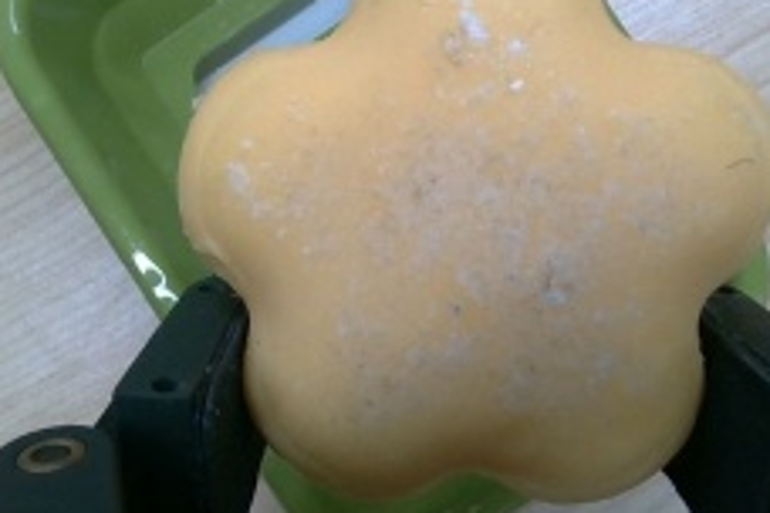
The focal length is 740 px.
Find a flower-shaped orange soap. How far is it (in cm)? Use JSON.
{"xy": [477, 177], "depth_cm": 7.1}
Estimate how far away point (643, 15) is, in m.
0.156
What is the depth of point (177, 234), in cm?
13.0
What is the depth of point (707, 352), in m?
0.082
